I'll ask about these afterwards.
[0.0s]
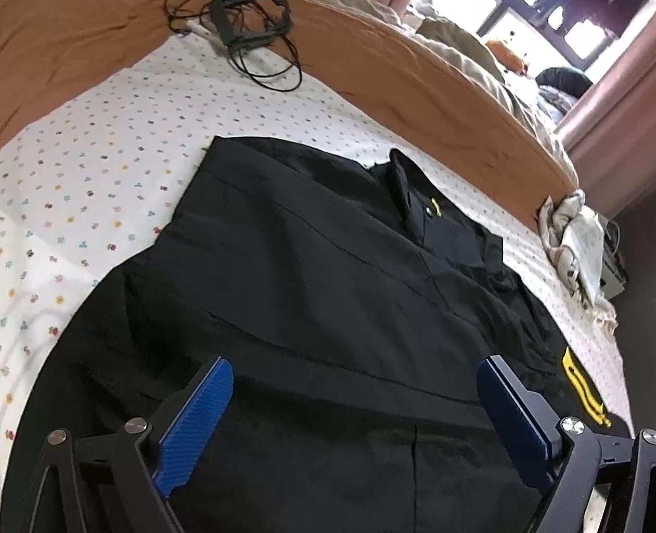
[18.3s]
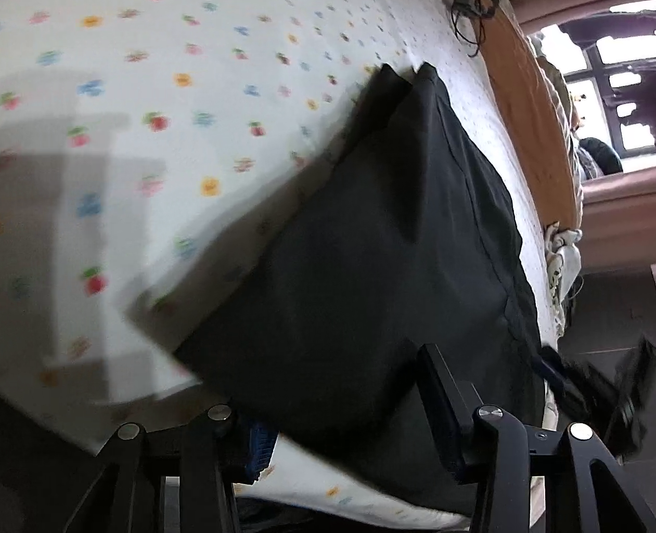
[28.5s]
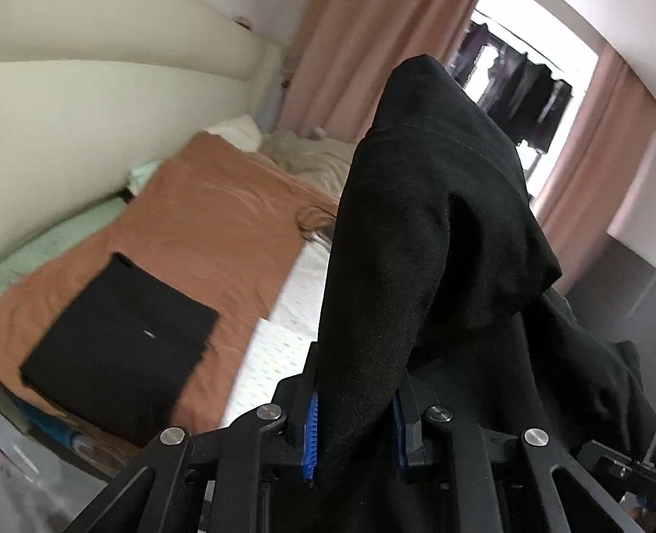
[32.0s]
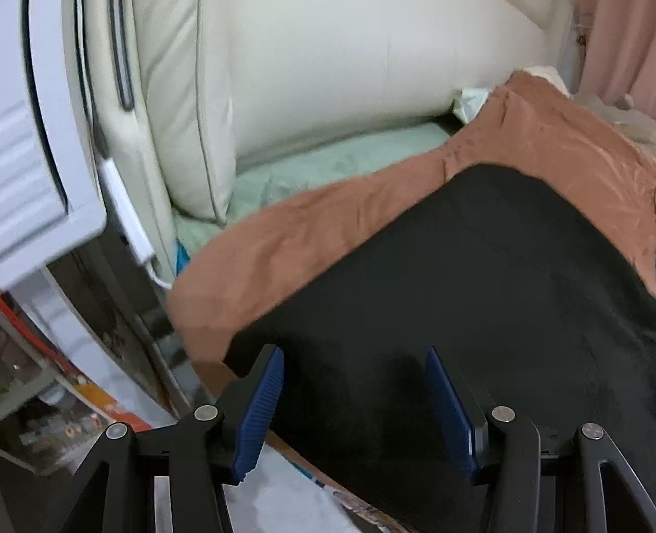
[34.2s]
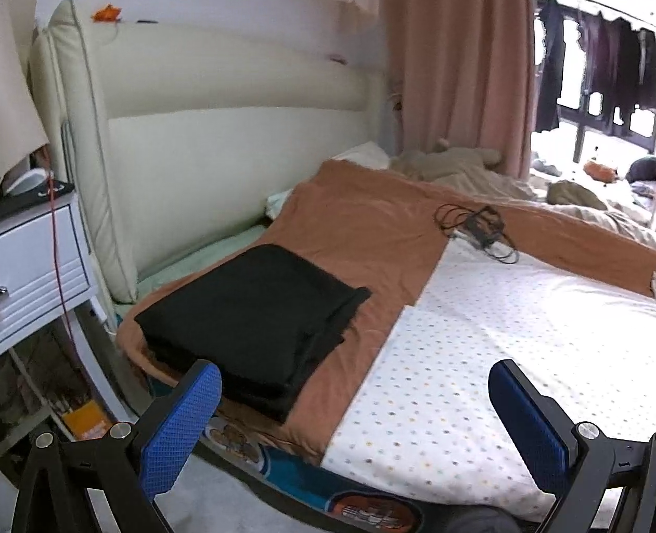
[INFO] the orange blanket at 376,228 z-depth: 930 mm
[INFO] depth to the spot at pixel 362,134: 1637 mm
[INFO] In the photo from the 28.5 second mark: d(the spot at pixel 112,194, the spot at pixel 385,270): 904 mm
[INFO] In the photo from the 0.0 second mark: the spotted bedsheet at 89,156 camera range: 241 mm
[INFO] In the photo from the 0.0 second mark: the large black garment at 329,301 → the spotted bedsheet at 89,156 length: 278 mm
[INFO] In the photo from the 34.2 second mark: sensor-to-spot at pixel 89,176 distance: 472 mm
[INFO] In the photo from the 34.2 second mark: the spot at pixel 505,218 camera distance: 984 mm
